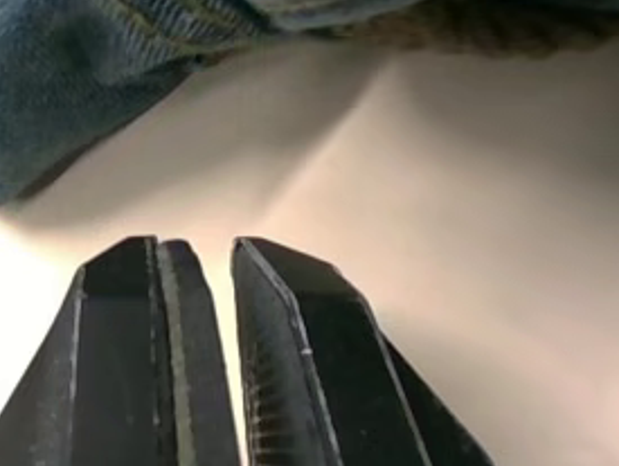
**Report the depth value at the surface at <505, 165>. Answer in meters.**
0.113 meters

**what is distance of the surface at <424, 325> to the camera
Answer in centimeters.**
11.7 centimeters

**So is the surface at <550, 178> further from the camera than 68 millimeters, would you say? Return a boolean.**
True

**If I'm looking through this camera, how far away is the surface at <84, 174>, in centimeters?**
18.2 centimeters

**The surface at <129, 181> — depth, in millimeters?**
169 millimeters

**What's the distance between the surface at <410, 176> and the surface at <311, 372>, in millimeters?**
57 millimeters

